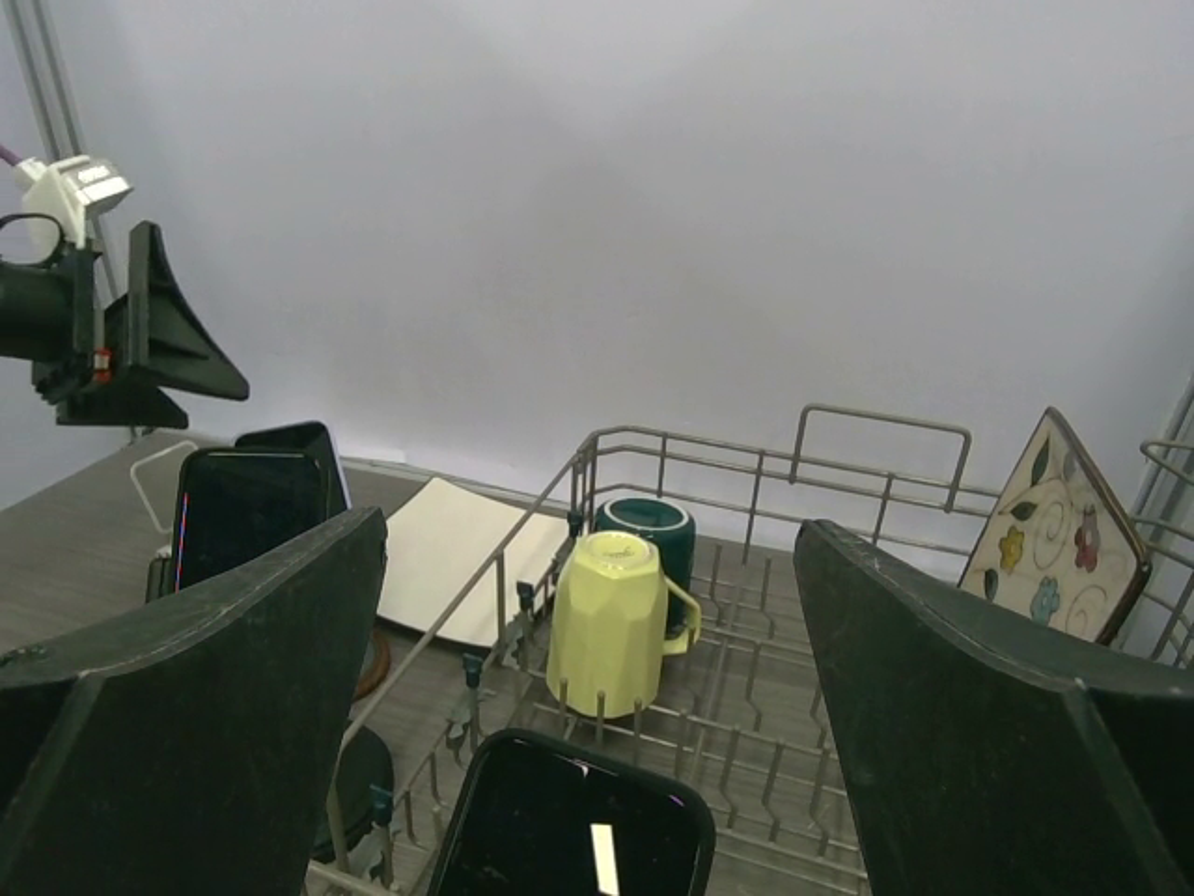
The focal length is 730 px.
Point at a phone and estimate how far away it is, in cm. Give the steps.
Location: (553, 820)
Opposite edges: (454, 812), (709, 812)
Span in the image = 709 - 454 = 255 px
Physical span ≈ 7.5 cm
Depth = focal length * physical span / span in the image = 730 * 7.5 / 255 = 21.5 cm
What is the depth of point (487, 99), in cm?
69.3
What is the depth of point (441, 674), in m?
0.594
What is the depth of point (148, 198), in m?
0.850
